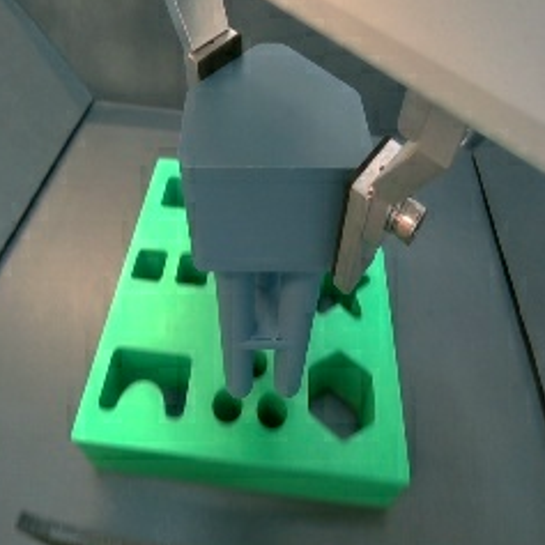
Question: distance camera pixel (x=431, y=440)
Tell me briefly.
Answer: 29.8 centimetres.

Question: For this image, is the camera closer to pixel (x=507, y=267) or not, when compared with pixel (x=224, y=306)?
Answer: no

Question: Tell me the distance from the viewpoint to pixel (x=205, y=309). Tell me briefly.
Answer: I'd say 29.1 centimetres.

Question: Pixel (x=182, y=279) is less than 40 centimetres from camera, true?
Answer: yes

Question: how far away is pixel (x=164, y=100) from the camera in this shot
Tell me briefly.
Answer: Maybe 50.3 centimetres.

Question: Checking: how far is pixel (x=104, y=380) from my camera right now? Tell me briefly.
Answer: 25.8 centimetres or so.

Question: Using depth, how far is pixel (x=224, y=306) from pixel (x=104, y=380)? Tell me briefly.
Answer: approx 14.3 centimetres

